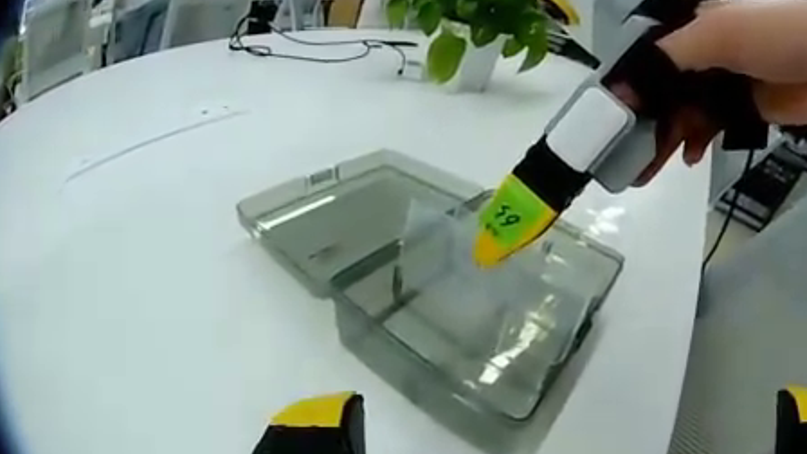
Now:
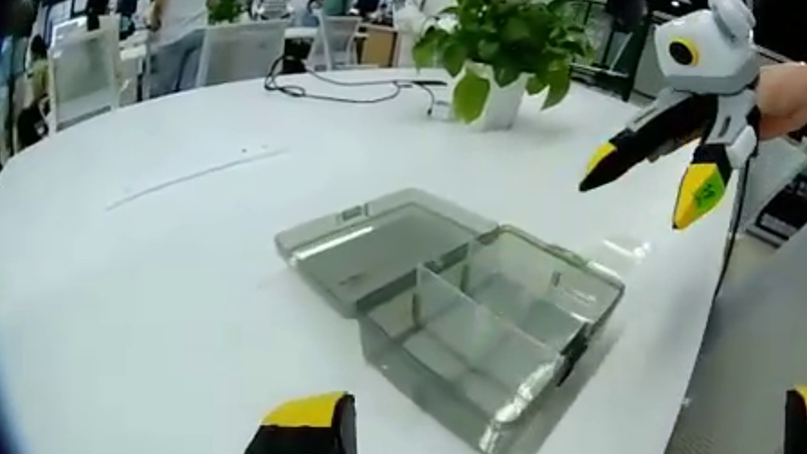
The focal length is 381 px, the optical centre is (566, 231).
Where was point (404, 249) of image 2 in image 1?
[379, 217]
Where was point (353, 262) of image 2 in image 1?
[325, 231]
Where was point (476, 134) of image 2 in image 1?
[449, 95]
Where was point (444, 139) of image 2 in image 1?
[415, 100]
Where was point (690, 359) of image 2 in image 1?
[685, 336]
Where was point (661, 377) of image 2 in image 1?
[659, 356]
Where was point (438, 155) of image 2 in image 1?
[411, 117]
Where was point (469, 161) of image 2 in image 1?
[443, 123]
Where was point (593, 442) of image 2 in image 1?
[598, 429]
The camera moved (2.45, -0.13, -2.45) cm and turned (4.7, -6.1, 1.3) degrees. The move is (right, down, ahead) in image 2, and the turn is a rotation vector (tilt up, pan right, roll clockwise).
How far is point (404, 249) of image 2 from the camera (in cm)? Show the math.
Same point in image 1: (379, 217)
Lens distortion: too large to triangulate
Estimated depth ≈ 28.1 cm
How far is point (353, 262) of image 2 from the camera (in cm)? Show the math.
Same point in image 1: (325, 231)
Lens distortion: too large to triangulate
Estimated depth ≈ 24.8 cm
